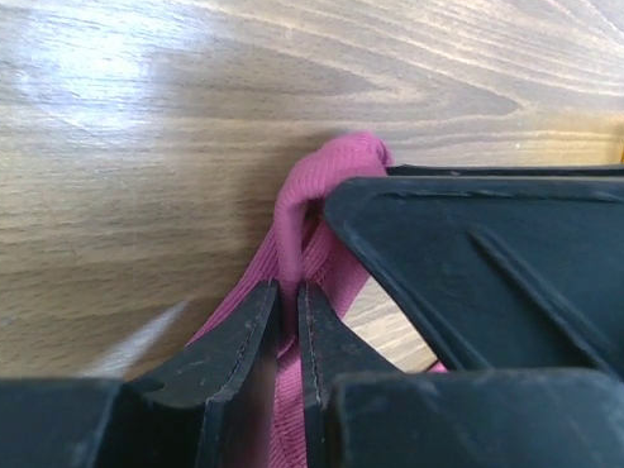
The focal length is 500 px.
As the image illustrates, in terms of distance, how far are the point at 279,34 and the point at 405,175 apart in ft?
0.189

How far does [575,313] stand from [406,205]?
0.133 ft

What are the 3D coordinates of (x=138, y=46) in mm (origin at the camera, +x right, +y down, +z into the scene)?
(-44, -48, 126)

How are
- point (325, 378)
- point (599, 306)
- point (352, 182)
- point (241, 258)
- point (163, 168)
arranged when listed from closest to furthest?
point (325, 378) → point (599, 306) → point (352, 182) → point (163, 168) → point (241, 258)

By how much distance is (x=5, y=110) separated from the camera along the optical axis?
11.1cm

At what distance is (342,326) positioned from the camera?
10.4cm

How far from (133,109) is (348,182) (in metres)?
0.060

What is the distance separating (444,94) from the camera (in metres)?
0.208

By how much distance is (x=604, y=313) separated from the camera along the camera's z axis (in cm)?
9.7

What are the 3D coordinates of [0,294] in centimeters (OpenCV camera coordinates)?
(-7.6, 1.5, 11.9)

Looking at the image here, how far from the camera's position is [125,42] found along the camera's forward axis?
124mm

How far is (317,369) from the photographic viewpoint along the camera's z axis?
0.082 meters

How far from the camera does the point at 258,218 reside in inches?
6.41

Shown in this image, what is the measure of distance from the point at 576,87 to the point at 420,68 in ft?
0.458

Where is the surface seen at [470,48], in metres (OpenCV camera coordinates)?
(0.068, -0.079, 0.212)

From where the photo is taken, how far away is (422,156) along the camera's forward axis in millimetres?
209

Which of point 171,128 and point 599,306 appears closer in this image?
point 599,306

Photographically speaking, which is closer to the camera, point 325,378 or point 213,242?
point 325,378

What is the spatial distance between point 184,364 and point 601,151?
330 mm

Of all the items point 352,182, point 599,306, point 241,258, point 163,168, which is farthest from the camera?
point 241,258

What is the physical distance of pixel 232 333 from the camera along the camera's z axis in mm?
99

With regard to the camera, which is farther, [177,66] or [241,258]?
[241,258]
